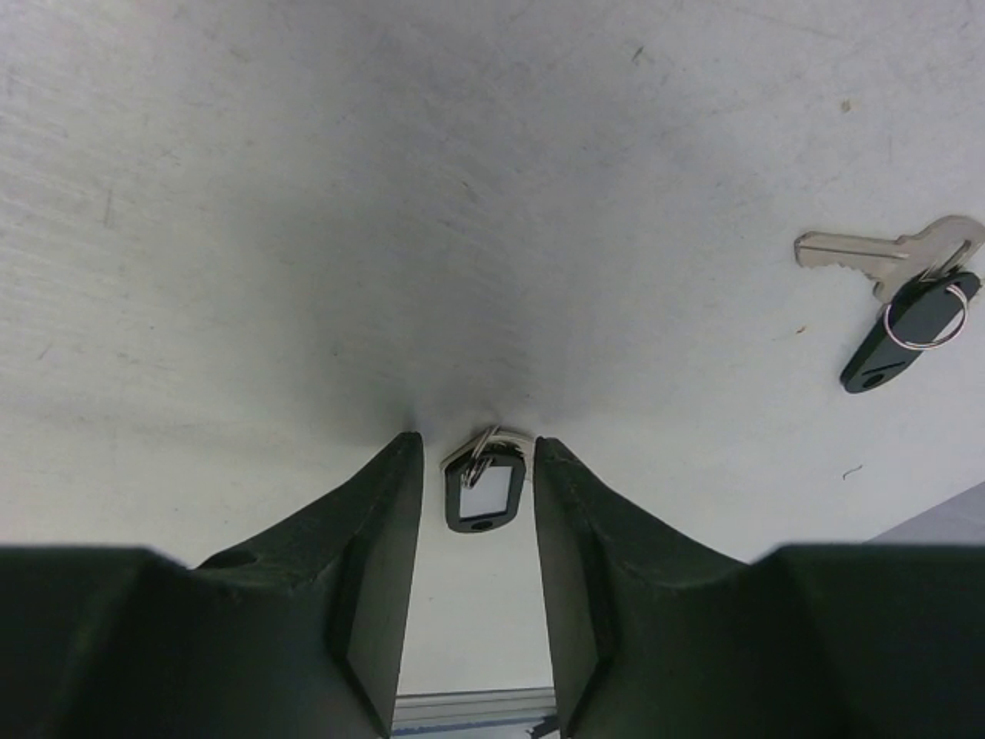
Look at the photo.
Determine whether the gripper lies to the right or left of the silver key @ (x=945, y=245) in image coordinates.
left
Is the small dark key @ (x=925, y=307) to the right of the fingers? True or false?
True.
